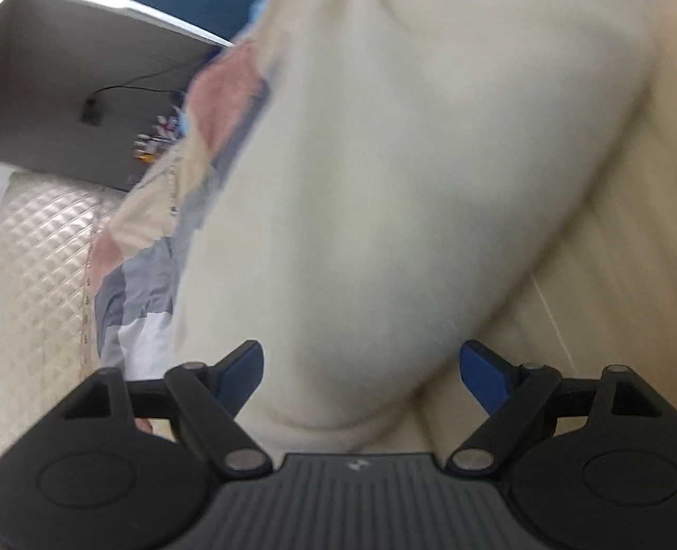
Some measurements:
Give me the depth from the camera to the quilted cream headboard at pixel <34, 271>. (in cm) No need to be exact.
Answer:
About 85 cm
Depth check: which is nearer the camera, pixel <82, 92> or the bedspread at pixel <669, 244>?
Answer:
The bedspread at pixel <669, 244>
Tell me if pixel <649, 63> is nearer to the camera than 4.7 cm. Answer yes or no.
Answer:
No
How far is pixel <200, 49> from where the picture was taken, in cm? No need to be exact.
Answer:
About 114 cm
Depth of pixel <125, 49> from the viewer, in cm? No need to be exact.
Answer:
About 104 cm
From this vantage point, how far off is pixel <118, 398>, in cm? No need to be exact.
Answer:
About 7 cm
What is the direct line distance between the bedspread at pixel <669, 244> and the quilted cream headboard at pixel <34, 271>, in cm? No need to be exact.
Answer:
About 122 cm
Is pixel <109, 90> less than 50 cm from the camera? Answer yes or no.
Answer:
No
